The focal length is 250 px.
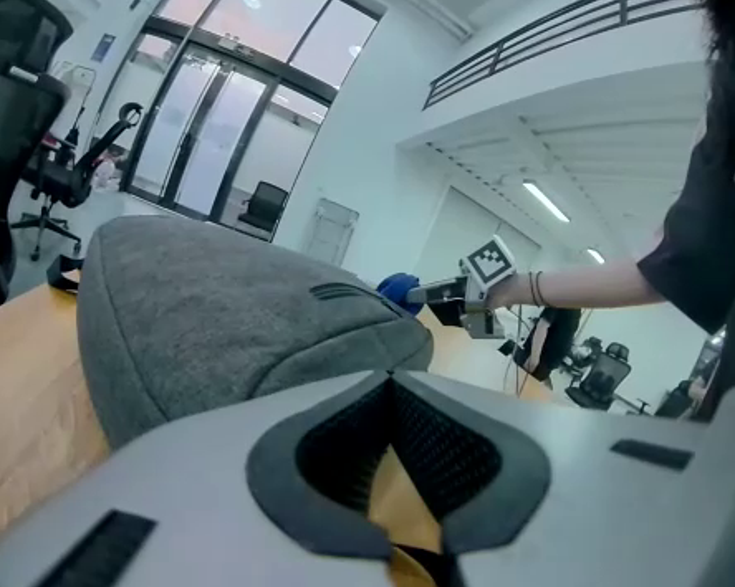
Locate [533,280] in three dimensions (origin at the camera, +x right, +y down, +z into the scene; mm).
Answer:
(254, -13, 339)

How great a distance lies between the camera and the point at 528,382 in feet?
2.123

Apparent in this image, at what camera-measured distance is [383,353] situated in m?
0.215

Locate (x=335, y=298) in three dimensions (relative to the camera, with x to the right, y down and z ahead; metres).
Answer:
(-0.026, 0.004, 0.200)

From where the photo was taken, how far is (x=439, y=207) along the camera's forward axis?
4.143 meters

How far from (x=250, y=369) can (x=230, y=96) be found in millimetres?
4511

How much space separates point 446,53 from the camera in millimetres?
3005

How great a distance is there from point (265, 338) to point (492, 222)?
542.9 centimetres

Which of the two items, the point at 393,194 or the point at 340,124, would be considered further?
the point at 393,194

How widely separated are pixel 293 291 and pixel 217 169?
4197 millimetres

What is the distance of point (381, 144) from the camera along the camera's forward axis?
136.53 inches

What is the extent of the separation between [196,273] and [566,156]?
341.2 centimetres

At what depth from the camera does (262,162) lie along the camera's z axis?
3371 millimetres

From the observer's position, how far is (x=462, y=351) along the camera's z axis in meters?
0.700

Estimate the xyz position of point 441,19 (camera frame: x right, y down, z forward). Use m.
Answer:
(1.179, -4.568, 2.546)

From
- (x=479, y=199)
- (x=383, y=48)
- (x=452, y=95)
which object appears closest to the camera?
(x=452, y=95)

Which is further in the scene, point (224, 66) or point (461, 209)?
point (461, 209)

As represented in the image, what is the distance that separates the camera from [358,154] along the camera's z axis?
11.301 ft

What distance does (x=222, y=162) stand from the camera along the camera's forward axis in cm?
319.7

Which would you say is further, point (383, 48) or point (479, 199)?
point (479, 199)

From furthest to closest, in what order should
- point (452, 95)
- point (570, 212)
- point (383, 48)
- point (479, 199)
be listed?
point (479, 199)
point (570, 212)
point (383, 48)
point (452, 95)

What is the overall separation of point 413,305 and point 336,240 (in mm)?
3481

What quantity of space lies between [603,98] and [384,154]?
3.089 m
